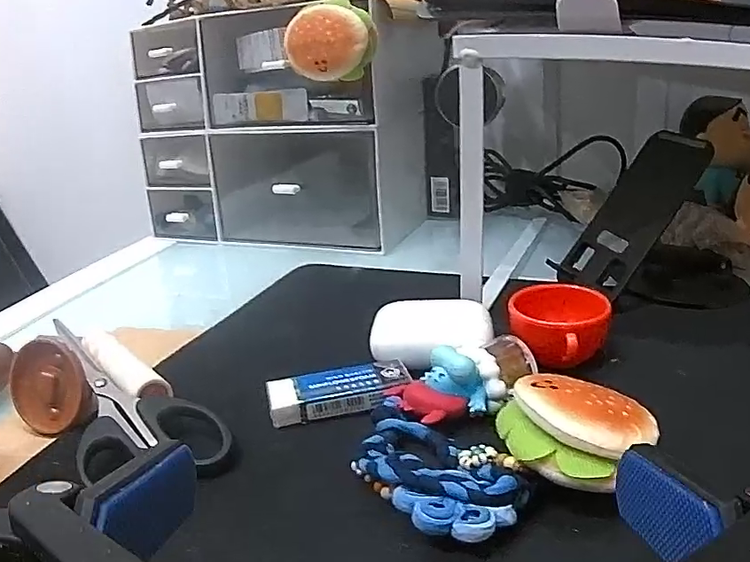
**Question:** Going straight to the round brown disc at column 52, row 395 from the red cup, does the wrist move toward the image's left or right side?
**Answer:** Left

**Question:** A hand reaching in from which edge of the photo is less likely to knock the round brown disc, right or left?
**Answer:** Right

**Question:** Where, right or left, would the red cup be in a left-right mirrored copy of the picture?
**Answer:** Left

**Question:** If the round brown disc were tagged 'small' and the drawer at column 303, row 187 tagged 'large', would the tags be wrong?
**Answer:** No

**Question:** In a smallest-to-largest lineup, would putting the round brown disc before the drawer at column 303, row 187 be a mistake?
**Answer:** No

